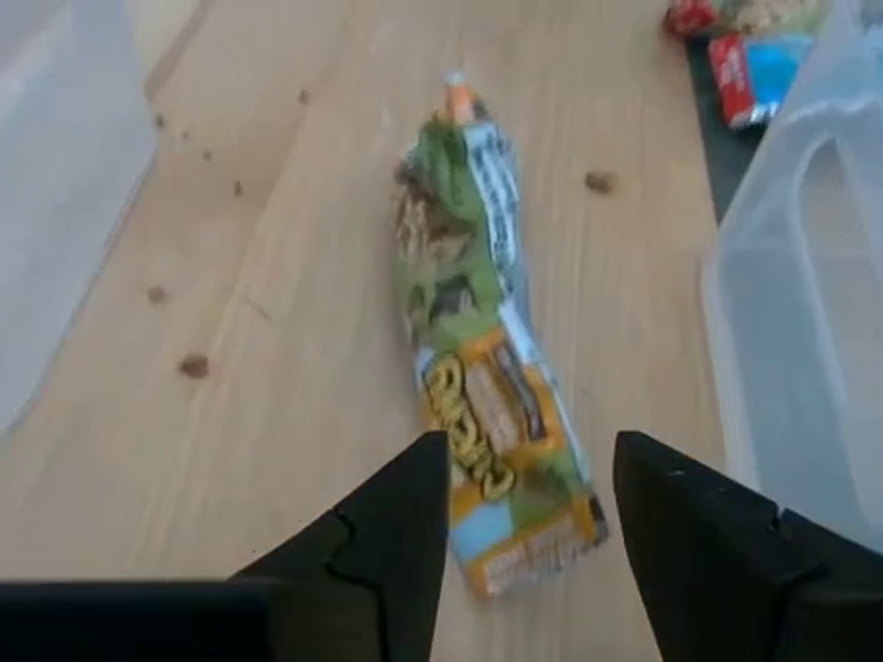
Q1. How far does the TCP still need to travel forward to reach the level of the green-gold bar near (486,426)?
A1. Around 1.8 centimetres to go.

